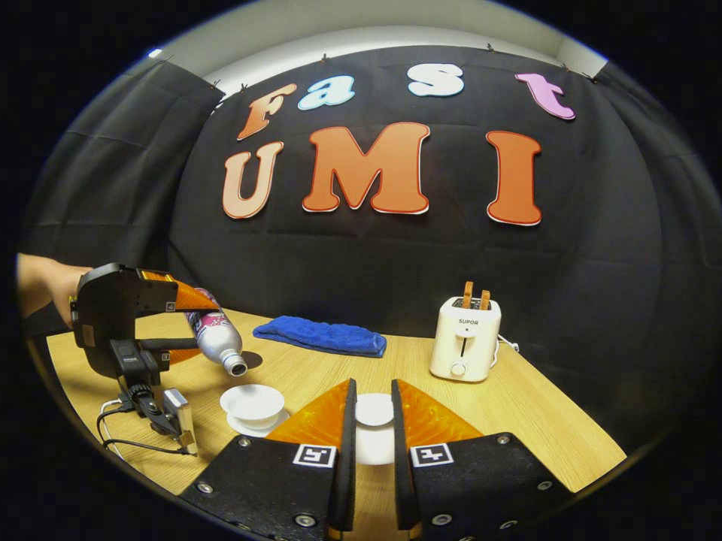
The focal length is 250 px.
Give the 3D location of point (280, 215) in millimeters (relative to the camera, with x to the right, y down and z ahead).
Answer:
(-259, -202, 726)

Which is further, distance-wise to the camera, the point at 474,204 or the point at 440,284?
the point at 440,284

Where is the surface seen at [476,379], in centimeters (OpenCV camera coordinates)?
(21.1, 22.6, 36.2)

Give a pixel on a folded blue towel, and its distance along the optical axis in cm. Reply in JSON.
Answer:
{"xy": [323, 336], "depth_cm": 60.0}

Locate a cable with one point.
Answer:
(127, 443)

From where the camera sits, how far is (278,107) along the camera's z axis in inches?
28.65

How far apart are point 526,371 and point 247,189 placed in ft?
3.412

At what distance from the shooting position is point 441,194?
21.46 inches

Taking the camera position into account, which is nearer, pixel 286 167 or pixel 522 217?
pixel 522 217

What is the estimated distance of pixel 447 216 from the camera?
0.549 metres

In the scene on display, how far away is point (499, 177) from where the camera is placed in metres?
0.473

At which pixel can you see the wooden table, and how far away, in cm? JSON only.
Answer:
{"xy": [541, 421], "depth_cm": 20.5}

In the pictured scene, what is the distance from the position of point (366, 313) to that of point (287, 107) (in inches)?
36.52

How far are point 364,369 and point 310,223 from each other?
18.99 inches

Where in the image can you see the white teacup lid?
[374,411]

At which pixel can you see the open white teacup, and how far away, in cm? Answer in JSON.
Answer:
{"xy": [253, 401], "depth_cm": 22.6}

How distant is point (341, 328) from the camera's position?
66.0cm

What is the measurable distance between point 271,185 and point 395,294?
0.574m

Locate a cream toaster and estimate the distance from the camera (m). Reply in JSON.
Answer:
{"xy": [462, 342], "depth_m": 0.373}

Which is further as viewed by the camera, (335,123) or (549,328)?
(335,123)

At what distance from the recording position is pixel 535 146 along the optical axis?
410 millimetres

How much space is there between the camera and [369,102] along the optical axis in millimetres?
596

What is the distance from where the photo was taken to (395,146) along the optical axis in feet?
1.881
